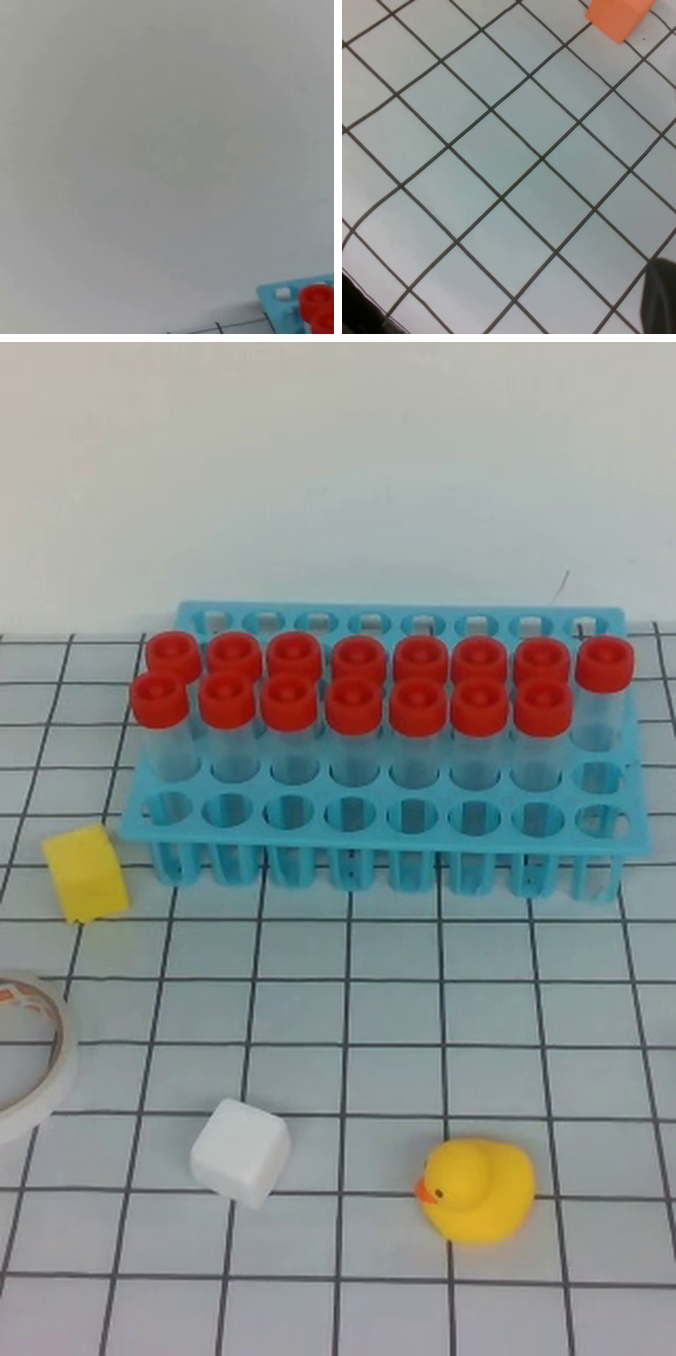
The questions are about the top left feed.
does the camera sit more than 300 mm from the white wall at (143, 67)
Yes.
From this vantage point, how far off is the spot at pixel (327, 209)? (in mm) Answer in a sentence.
Along the camera's viewing axis, the spot at pixel (327, 209) is 665 mm out.
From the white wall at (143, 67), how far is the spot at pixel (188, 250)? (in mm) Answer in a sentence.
The distance separating the white wall at (143, 67) and the spot at pixel (188, 250) is roughly 182 mm.
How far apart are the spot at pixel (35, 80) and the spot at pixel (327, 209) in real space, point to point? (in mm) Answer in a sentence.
The actual distance between the spot at pixel (35, 80) and the spot at pixel (327, 209) is close to 300 mm.
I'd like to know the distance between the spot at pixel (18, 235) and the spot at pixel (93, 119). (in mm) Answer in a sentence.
A string stretched from the spot at pixel (18, 235) to the spot at pixel (93, 119) would measure 127 mm.
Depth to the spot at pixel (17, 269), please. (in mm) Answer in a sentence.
From where the picture was taken, the spot at pixel (17, 269) is about 636 mm away.
